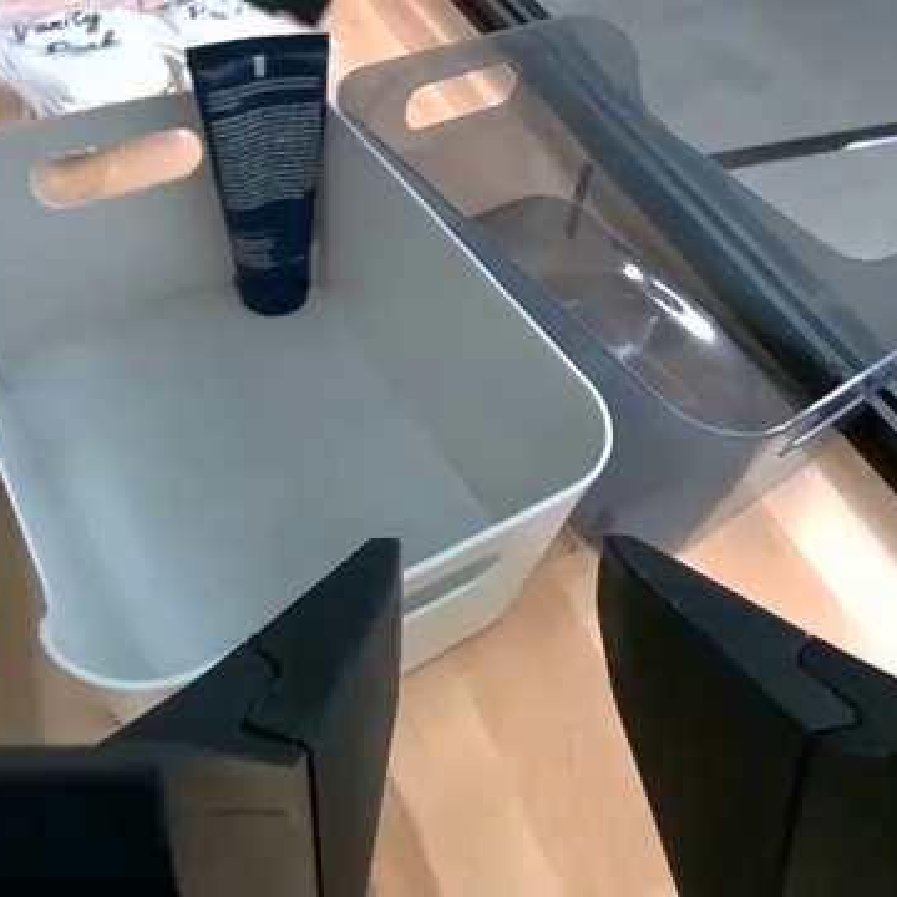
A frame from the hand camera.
If this photo were rotated 90 degrees clockwise, would the dark blue tube near (260,173) end up nearer the bottom or top? top
For someone behind the camera facing the same way, is the dark blue tube near (260,173) on their right-hand side? no
